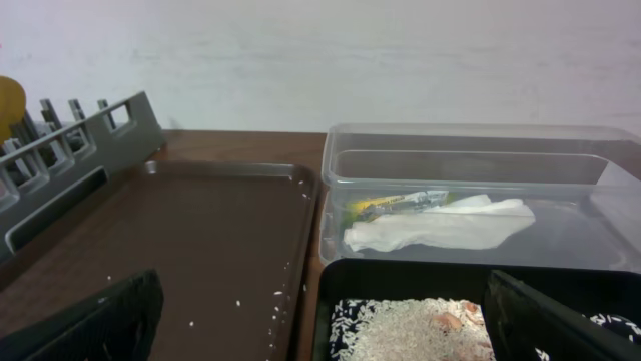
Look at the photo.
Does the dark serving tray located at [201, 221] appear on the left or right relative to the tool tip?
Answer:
Left, I think.
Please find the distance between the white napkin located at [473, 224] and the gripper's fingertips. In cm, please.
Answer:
I'd put it at 29.4 cm.
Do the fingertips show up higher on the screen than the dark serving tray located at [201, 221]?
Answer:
No.
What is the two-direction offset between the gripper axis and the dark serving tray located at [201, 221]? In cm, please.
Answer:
It's 14.1 cm left and 13.7 cm down in the gripper's frame.
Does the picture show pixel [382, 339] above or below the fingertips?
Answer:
In the picture, pixel [382, 339] is below the fingertips.
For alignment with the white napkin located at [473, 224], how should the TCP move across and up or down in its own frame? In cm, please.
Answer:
To line the gripper up with the white napkin located at [473, 224] in its own frame, it should move 16.2 cm right and 11.2 cm down.
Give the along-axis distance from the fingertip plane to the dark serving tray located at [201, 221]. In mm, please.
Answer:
263 mm.
